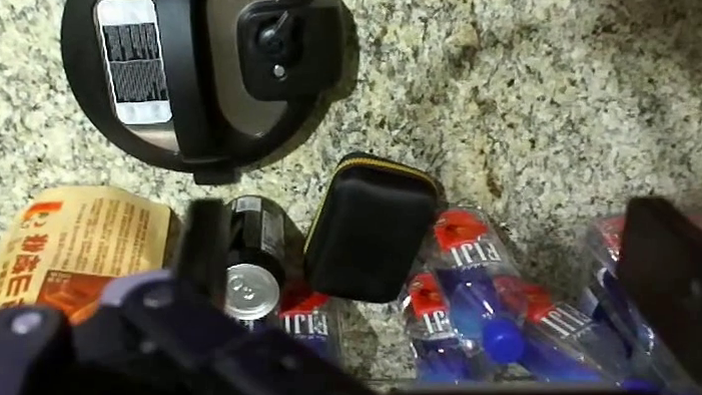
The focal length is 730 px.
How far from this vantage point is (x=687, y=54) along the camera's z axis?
67.5 centimetres

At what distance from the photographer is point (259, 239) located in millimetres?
623

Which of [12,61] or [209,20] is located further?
[12,61]

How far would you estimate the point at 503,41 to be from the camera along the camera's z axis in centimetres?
65.4

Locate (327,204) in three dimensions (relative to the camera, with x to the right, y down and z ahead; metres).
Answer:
(-0.022, 0.006, 0.663)

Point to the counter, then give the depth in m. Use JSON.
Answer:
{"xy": [499, 47], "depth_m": 0.656}

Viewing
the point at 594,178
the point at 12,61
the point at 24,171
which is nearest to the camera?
the point at 12,61

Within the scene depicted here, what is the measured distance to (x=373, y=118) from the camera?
0.676 m

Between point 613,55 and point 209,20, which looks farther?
point 613,55

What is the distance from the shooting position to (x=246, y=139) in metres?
0.625

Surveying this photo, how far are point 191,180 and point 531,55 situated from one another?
1.083 feet

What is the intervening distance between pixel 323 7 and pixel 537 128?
0.796 feet

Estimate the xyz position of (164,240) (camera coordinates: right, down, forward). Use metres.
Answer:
(-0.167, 0.038, 0.649)

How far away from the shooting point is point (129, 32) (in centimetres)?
57.1

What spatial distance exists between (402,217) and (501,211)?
12.0 cm

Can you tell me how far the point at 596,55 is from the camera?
66.8 centimetres

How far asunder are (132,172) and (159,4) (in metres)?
0.203

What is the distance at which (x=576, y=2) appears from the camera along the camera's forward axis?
0.644 metres
